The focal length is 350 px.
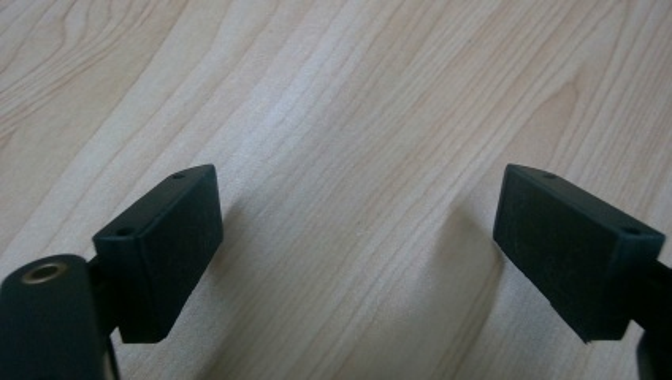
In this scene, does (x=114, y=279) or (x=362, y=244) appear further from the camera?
(x=362, y=244)

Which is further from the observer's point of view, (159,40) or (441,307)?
(159,40)

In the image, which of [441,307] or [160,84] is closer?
[441,307]

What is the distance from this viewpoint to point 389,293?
0.318 ft

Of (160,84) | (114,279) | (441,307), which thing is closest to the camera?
(114,279)

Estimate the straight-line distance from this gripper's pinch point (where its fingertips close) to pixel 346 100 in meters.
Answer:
0.027

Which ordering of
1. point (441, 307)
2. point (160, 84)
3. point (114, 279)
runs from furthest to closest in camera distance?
point (160, 84) > point (441, 307) > point (114, 279)

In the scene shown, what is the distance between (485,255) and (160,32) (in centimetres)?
13.4

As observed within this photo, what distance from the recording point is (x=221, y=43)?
123mm

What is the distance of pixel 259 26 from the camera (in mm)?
126

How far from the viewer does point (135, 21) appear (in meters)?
0.125

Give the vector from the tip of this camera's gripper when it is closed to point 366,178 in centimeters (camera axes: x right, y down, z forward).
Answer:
(0.5, 0.1, 0.0)

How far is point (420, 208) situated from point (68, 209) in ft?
0.346

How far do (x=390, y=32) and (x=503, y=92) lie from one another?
0.151 ft

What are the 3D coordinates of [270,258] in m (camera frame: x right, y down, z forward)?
(-0.019, 0.020, 0.099)

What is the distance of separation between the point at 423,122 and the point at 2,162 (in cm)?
13.4

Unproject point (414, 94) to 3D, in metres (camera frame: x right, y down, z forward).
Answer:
(0.027, -0.033, 0.119)

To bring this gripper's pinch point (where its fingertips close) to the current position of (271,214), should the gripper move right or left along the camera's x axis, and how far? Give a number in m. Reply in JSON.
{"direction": "left", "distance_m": 0.024}

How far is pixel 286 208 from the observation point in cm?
10.4

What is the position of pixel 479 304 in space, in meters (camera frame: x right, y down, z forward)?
(0.040, 0.032, 0.097)

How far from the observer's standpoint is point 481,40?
0.128 meters

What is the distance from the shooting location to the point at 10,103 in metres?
0.112

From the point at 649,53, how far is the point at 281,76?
0.138 metres

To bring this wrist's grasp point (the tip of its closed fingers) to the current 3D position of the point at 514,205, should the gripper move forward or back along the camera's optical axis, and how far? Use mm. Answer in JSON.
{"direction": "back", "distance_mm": 21}

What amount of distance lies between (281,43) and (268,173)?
51 millimetres

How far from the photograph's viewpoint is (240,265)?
0.322 ft

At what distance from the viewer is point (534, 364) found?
92 mm
